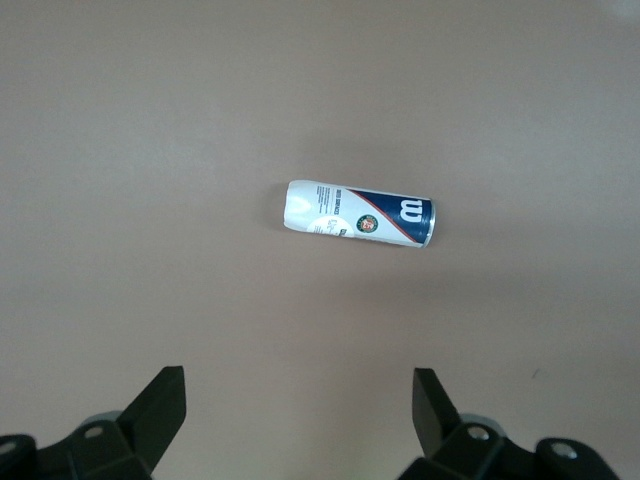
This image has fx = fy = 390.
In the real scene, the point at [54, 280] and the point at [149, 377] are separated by 21.7 cm, point to point.
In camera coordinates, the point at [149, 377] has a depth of 64.2 cm.
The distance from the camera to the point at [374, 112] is 59.8 cm.
